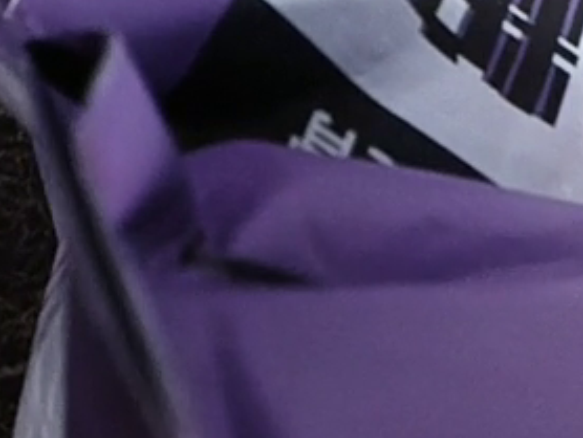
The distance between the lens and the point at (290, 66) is 0.07m.
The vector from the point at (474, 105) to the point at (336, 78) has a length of 0.02m.
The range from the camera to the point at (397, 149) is 0.07m.
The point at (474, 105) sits 0.08m from the camera.
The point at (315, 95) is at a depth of 0.07m.
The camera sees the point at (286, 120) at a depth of 0.07m.
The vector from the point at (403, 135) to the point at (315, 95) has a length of 0.01m.
